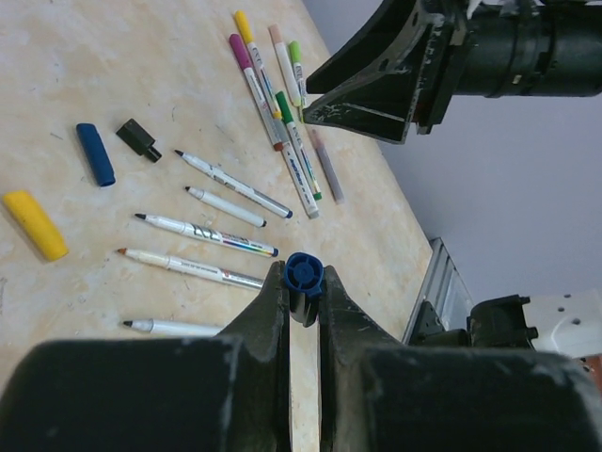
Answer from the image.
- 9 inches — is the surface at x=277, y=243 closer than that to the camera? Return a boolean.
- False
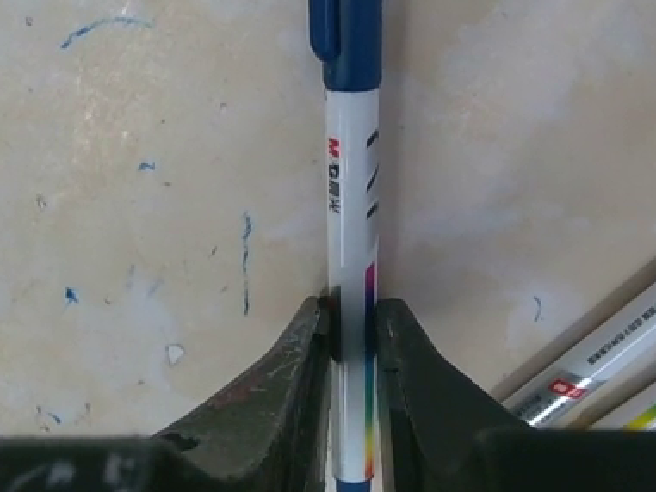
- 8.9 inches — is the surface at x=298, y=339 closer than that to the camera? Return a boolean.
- True
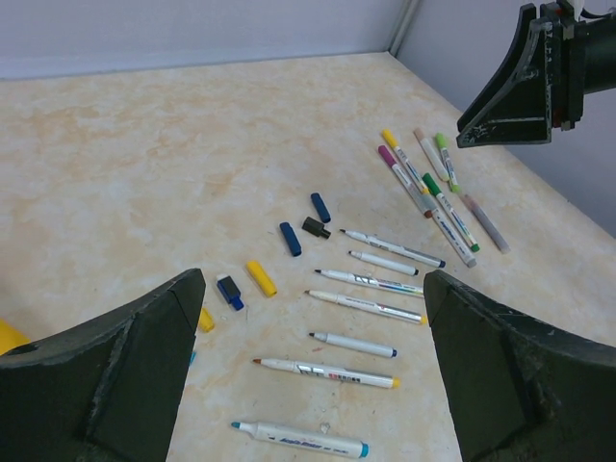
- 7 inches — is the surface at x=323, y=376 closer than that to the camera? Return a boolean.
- False
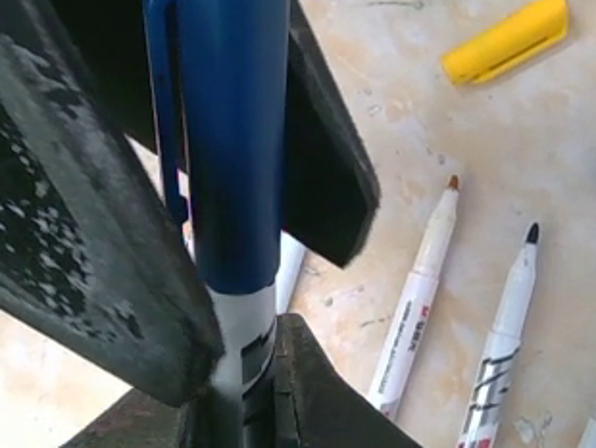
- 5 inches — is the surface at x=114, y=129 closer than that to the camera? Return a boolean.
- True
